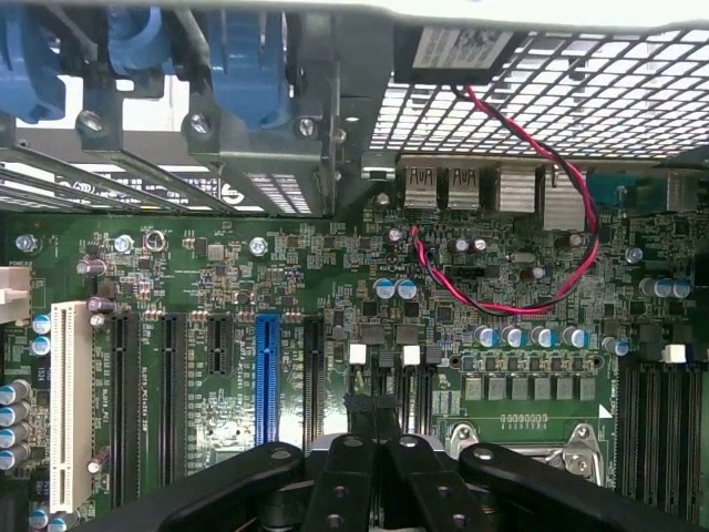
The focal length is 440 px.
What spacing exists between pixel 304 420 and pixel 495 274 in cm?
10.8

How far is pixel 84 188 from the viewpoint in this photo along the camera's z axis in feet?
0.435

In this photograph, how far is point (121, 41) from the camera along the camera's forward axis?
2.84 inches

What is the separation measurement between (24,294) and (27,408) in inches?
1.99

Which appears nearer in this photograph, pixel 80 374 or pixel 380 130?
pixel 380 130

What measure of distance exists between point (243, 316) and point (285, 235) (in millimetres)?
40

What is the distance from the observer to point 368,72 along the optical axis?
0.092m

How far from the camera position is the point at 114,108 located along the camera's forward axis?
0.276 ft

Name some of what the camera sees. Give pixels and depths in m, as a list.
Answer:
- motherboard (334, 278): 0.195 m

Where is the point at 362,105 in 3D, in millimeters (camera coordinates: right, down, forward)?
(2, -42, 111)

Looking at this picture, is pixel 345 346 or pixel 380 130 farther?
pixel 345 346

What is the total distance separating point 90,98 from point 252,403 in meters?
0.144

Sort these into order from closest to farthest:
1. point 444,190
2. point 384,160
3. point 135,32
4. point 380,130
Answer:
point 135,32
point 380,130
point 384,160
point 444,190

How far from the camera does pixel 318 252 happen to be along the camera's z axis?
194mm

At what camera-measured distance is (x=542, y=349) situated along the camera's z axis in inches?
7.82

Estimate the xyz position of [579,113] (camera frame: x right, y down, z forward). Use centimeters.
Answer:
(6.0, -4.2, 11.5)

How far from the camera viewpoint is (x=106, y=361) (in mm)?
190

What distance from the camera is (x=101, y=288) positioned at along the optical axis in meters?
0.189
